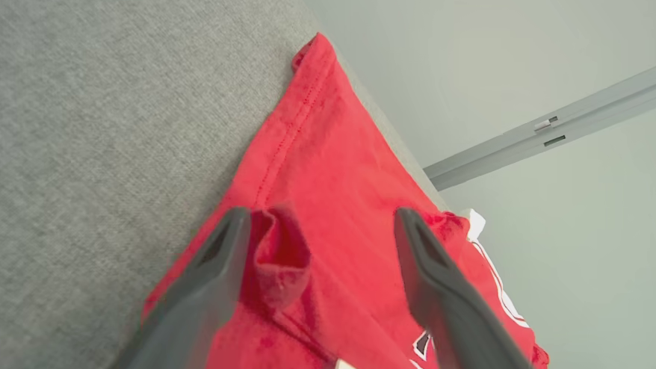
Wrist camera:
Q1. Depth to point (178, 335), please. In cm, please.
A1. 6.8 cm.

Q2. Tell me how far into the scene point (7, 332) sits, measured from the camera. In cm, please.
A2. 8.1 cm from the camera.

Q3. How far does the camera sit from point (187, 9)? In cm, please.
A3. The depth is 17.5 cm.

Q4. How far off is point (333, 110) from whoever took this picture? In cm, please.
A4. It's about 21.6 cm away.

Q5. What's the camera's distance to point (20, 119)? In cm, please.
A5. About 10.0 cm from the camera.

